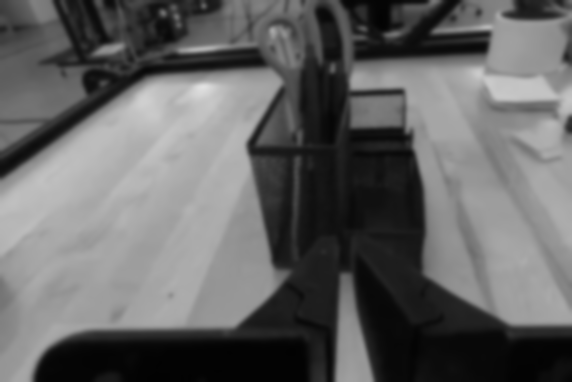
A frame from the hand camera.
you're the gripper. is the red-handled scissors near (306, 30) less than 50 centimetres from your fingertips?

Yes.

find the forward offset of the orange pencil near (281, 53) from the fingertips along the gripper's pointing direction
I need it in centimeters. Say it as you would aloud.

Nineteen centimetres.

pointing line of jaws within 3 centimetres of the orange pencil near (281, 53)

No.

